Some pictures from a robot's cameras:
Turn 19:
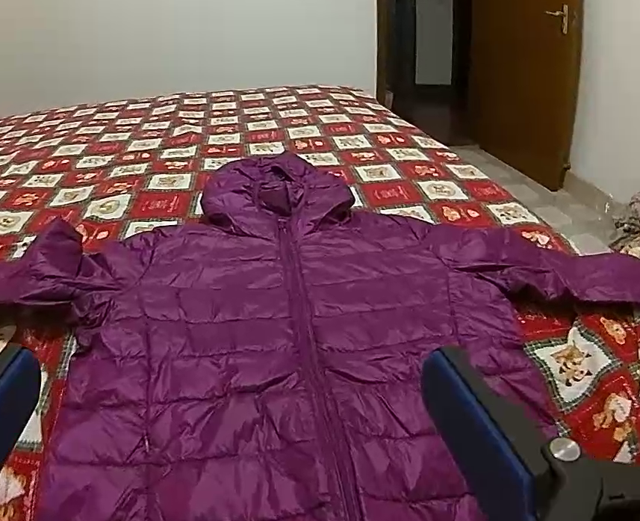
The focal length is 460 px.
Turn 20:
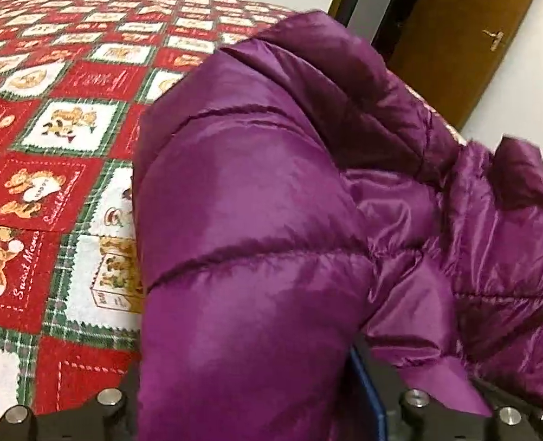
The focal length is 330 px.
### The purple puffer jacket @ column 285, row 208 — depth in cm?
I'd estimate 9.4cm.

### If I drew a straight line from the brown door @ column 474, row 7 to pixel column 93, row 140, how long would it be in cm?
I get 237.0cm.

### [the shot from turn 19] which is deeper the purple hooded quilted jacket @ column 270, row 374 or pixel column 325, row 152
Pixel column 325, row 152 is the more distant one.

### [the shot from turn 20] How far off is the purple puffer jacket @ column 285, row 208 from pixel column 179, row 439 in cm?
About 6.7cm, straight-line.

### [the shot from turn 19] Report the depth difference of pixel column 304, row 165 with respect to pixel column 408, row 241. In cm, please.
My estimate is 20.6cm.

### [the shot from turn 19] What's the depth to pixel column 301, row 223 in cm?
It's 62.4cm away.

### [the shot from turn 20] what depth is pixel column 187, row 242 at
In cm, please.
Depth: 8.9cm.

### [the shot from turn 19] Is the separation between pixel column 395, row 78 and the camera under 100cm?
No.

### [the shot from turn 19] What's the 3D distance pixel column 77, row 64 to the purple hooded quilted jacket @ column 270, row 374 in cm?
About 212.8cm, straight-line.

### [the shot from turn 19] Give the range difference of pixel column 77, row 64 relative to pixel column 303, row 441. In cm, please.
My estimate is 154.2cm.

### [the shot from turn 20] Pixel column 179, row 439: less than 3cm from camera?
No.

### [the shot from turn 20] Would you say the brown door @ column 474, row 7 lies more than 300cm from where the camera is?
No.

